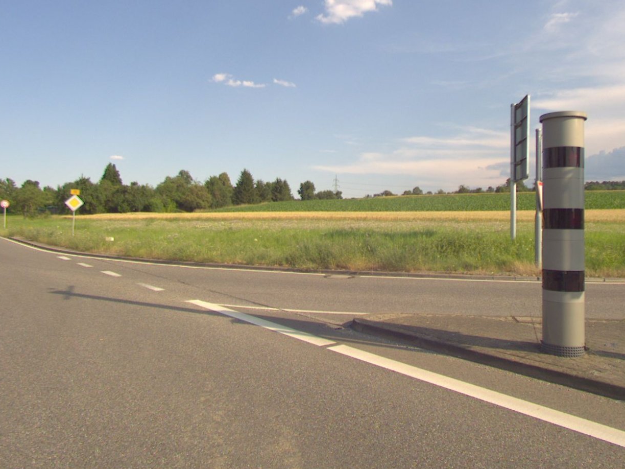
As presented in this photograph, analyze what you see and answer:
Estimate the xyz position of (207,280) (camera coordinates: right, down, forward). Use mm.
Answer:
(-2436, 1031, 12129)

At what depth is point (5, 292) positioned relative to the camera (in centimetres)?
1027

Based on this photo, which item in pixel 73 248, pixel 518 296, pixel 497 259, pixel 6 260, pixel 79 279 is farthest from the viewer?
pixel 73 248

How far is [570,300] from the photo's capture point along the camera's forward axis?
8.82 m

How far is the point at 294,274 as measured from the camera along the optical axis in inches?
522

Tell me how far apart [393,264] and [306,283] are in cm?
268

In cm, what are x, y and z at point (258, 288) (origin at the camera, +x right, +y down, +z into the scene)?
(-109, 105, 1050)

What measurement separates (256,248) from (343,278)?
161 inches

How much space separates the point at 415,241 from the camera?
16.4 meters

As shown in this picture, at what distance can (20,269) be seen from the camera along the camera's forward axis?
14.8 meters

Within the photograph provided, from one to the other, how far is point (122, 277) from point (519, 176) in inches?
487

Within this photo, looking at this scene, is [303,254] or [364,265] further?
[303,254]

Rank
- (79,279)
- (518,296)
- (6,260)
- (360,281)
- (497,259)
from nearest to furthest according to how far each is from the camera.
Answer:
1. (518,296)
2. (360,281)
3. (79,279)
4. (497,259)
5. (6,260)

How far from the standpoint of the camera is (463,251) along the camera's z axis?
585 inches

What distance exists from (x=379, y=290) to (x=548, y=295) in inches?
126

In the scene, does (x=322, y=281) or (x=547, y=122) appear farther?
(x=322, y=281)

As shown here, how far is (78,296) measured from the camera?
9775 millimetres

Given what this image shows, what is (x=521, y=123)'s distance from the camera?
15892 mm

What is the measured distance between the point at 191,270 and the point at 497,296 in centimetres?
865

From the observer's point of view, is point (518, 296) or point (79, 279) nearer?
point (518, 296)

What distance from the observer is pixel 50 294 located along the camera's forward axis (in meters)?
10.0

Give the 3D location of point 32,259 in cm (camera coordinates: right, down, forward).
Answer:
(-975, 81, 1855)

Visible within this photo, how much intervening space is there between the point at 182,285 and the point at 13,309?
334 cm
